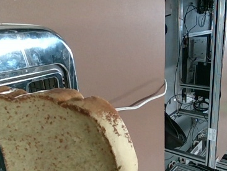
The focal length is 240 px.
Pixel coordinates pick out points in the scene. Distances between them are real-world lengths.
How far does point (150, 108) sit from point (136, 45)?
8.44 inches

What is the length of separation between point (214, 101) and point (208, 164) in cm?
44.3

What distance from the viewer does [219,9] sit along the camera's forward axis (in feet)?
4.01

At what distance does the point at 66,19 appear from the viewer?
498mm

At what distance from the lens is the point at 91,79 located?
0.56 metres

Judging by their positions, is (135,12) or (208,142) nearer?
(135,12)

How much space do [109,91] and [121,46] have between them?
0.12 m

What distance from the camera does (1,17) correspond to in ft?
1.33

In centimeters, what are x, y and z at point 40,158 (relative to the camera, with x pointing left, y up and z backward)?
(5.8, -5.8, -19.1)

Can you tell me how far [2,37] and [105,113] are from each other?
136mm

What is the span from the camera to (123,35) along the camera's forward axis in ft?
2.08

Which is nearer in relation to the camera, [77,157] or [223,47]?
[77,157]

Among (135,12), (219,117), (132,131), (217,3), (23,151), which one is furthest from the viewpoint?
(219,117)

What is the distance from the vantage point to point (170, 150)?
168.2 cm

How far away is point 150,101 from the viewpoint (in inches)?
30.23

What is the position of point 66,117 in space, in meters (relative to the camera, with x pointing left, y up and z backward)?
(0.031, -0.022, -0.163)

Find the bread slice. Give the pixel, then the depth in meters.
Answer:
(56, 151), 0.178 meters

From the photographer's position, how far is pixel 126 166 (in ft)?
0.50
